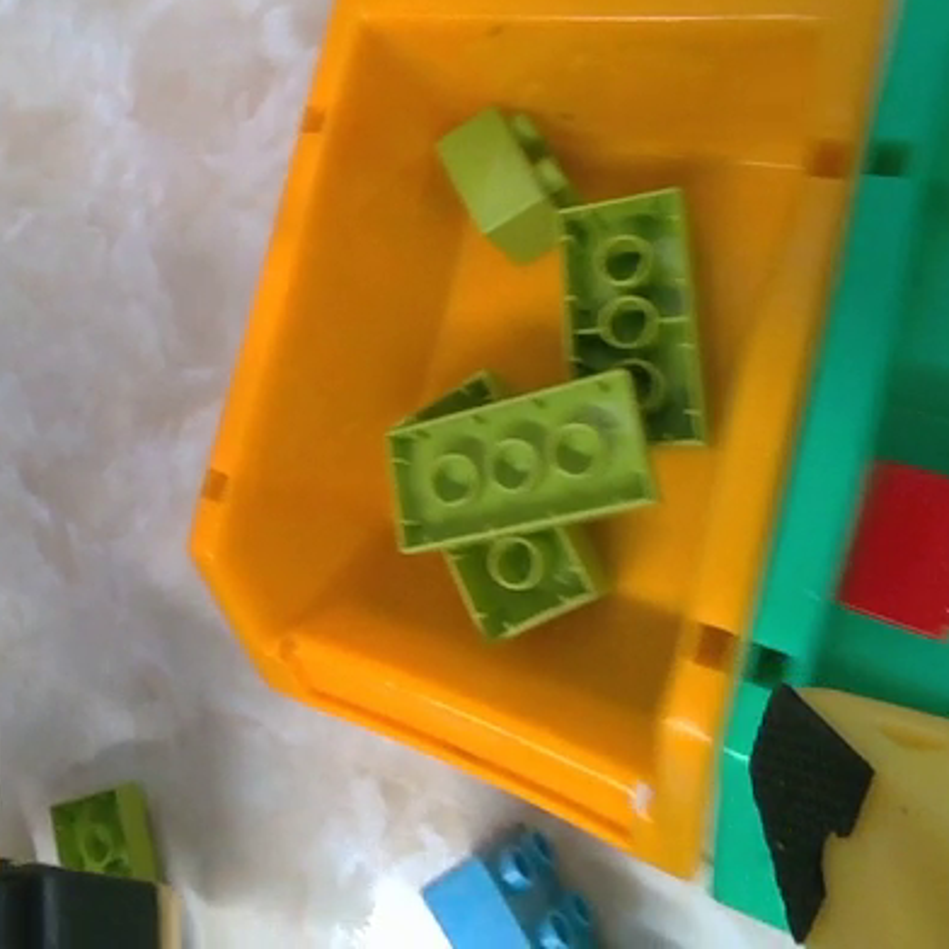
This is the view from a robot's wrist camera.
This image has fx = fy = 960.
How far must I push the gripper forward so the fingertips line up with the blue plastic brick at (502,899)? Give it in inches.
3.1
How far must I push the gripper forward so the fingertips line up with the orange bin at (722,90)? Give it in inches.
5.7
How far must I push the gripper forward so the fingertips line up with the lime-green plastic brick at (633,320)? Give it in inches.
6.0
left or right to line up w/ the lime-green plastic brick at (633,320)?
right
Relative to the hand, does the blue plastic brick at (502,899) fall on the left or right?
right
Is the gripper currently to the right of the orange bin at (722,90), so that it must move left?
no
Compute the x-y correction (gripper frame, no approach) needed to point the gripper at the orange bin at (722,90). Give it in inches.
right 3.1, up 1.5
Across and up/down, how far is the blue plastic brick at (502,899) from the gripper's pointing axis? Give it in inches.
right 1.2, down 5.3
